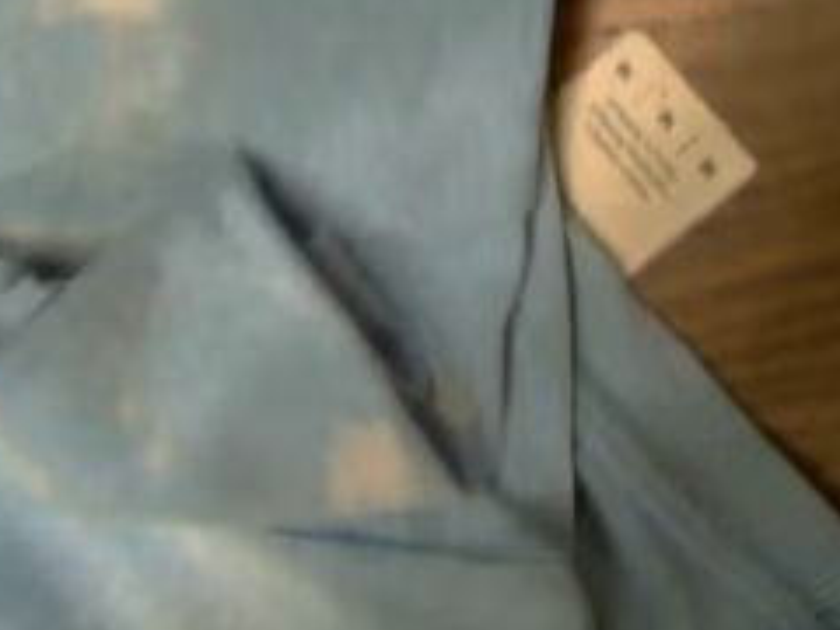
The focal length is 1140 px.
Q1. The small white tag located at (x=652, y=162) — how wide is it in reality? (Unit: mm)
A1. Probably around 23mm.

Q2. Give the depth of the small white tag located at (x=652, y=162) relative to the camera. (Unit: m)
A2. 0.159m or so.

